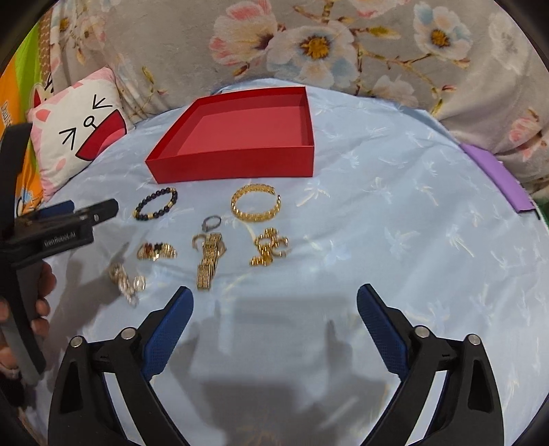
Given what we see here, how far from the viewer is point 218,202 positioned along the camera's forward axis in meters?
0.25

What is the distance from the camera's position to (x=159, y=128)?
440 mm

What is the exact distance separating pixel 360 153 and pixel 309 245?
0.20 metres

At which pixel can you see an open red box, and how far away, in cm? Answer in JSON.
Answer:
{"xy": [233, 166], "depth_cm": 26.1}

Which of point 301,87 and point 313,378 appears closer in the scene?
point 313,378

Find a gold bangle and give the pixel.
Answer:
(255, 216)

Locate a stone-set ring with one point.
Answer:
[156,251]

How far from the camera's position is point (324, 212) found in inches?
8.99

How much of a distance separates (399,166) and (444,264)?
0.580 ft

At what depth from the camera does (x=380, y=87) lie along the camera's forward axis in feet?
1.30

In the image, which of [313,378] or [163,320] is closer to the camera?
[163,320]

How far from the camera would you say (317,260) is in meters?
0.19

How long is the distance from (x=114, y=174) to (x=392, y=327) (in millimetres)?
498

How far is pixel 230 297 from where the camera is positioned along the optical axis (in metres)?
0.17

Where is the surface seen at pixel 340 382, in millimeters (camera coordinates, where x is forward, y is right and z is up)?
(116, 45, -106)

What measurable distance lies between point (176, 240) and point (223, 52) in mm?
481

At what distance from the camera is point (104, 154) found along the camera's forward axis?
42.2 centimetres

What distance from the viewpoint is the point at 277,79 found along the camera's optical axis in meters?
0.43

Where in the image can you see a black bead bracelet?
[173,199]

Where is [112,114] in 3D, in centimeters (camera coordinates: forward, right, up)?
(41.9, -48.7, 34.6)

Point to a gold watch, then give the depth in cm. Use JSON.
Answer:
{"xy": [209, 260], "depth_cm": 18.8}

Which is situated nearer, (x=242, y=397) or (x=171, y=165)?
(x=242, y=397)
